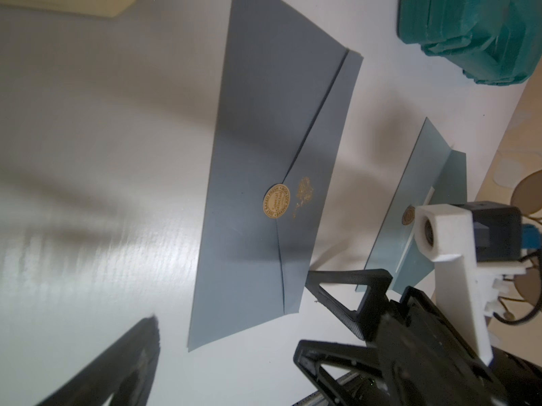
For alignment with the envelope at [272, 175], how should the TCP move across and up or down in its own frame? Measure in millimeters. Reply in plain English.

The alignment correction needed for the envelope at [272, 175] in the end effector's frame is 3 millimeters right and 31 millimeters up.

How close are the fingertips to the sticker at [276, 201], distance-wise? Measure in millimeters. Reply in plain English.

Right now, the sticker at [276, 201] is 93 millimeters from the gripper tips.

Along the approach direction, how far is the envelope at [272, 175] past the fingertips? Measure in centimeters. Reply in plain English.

Depth-wise, along the approach, the envelope at [272, 175] lies in front of the fingers by 9.1 centimeters.

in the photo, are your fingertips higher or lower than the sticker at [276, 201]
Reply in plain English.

In the photo, the fingertips appear lower than the sticker at [276, 201].

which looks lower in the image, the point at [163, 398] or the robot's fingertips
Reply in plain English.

The point at [163, 398] is lower in the image.

